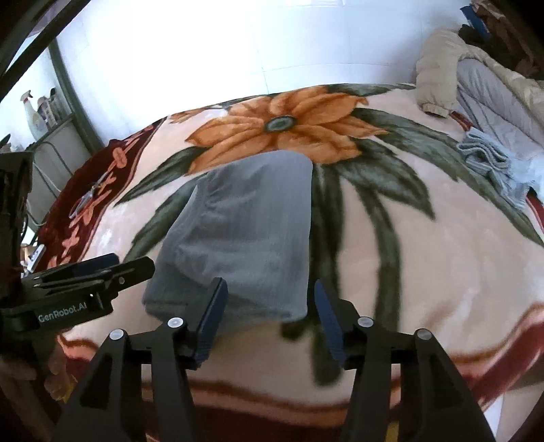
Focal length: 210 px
**distance from camera to the spot at pixel column 351, row 288? Answer in a sentence.**
That's 7.2 inches.

**Relative to the camera, is the spot at pixel column 215, row 258 farther off than the spot at pixel column 182, row 60? (yes/no)**
No

**What depth does the camera see the spot at pixel column 127, row 298 at? Tell me briefly.**
Close to 8.6 inches.

**Tell me the distance between the camera and the spot at pixel column 350, row 277. Tell me briefly.**
About 7.4 inches from the camera.

